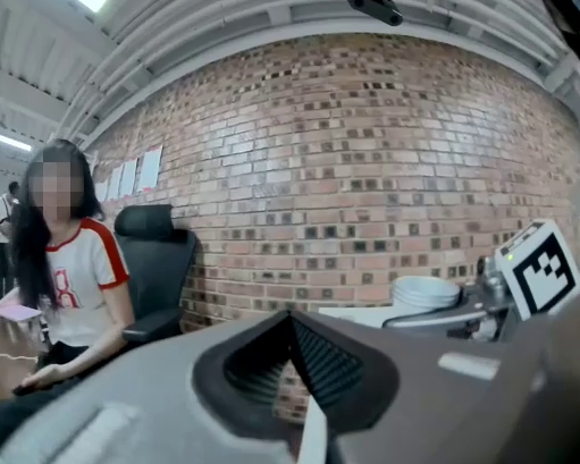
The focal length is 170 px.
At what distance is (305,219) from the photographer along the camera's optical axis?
0.65 m

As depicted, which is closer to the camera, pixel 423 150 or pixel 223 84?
pixel 423 150

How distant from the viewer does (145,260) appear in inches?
24.24

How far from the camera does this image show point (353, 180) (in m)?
0.62

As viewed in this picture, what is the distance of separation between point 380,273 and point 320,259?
0.23 meters

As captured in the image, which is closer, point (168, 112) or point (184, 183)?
point (184, 183)

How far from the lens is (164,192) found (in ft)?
2.64

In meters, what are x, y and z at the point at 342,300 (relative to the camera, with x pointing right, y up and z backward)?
(0.194, -0.252, -0.600)

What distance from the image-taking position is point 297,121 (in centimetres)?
67.8

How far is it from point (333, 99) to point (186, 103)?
928mm

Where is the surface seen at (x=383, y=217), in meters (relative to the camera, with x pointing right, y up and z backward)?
(0.343, 0.052, -0.591)

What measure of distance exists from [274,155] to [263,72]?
0.59 m

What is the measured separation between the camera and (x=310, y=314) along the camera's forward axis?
10.3cm

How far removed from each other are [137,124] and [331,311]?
187.8 centimetres

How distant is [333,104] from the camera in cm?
65.1

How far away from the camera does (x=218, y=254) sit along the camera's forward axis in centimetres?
70.8

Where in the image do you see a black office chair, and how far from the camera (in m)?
(156,258), 0.617 m

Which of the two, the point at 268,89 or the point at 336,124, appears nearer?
the point at 336,124
